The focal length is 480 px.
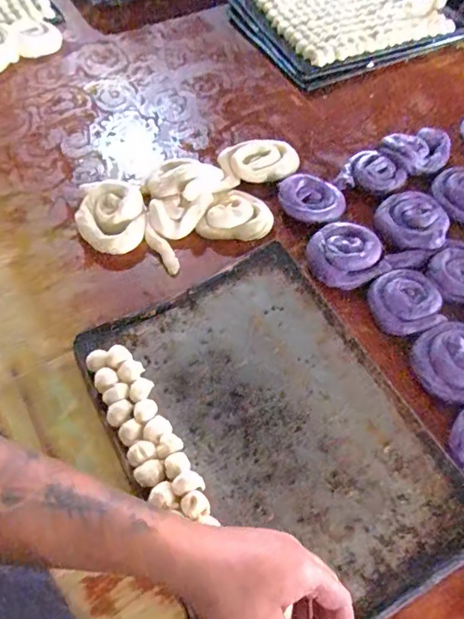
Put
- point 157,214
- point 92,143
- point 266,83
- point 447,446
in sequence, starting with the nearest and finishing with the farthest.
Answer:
point 447,446 < point 157,214 < point 92,143 < point 266,83

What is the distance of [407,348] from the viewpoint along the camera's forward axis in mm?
642

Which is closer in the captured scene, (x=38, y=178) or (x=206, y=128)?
(x=38, y=178)

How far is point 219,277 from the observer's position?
0.683 meters

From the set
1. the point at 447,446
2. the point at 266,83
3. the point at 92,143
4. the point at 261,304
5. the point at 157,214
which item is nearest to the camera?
the point at 447,446

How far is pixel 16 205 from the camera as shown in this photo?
2.504 feet

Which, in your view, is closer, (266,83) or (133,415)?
(133,415)

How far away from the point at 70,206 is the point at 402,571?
2.187 ft

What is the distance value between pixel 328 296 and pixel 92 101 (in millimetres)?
625

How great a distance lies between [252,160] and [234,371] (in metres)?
0.388

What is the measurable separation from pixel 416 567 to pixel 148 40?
1.071 meters

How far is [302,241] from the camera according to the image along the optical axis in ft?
2.451

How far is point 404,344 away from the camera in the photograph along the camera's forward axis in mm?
645

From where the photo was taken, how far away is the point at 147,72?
38.82 inches

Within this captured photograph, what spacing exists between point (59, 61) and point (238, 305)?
28.37 inches

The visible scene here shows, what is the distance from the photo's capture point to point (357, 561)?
0.505 m

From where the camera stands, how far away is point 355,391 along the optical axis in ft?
1.956

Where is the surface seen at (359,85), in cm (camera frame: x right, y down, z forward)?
(25.9, -45.3, 97.0)

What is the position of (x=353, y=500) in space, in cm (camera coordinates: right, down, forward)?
(13.7, 21.5, 53.8)

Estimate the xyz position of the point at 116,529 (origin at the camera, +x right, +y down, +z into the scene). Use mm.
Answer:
(-85, 162, 349)

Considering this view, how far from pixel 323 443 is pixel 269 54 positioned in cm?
82.2

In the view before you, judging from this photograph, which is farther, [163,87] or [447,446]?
[163,87]

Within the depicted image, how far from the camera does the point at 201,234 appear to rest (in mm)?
737
